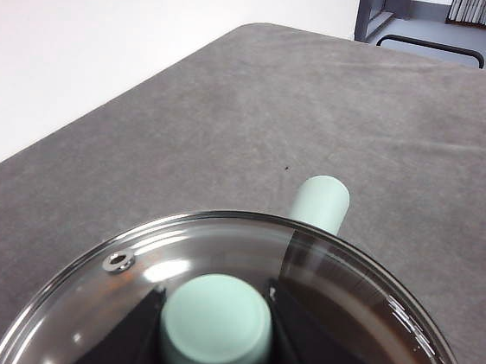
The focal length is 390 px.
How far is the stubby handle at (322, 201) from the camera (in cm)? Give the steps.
Physical size ≈ 3.2 cm
Opposite edges: (296, 192), (347, 210)
Size in the image = √((347 − 296)² + (210 − 192)²) = 54 px
Depth = focal length × physical size ÷ size in the image = 390 × 3.2 ÷ 54 = 23.1 cm
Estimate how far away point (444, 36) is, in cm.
257.0
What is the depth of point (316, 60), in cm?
63.2
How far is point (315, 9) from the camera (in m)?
0.985
